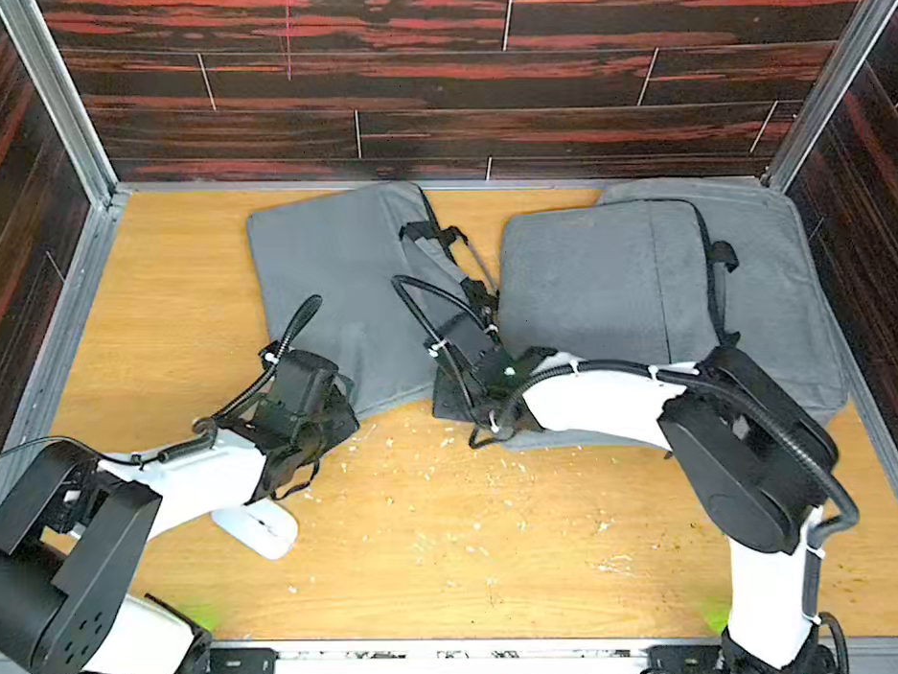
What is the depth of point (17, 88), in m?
1.008
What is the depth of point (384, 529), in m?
0.856
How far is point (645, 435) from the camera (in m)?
0.572
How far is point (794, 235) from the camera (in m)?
1.066
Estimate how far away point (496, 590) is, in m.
0.814
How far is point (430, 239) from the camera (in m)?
1.109
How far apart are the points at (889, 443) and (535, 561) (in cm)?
54.3
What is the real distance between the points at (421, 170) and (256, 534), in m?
0.651
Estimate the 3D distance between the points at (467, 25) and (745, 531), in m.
0.715
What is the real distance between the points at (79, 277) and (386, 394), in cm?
57.7
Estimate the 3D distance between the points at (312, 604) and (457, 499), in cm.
20.9
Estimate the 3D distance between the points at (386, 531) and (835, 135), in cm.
89.7
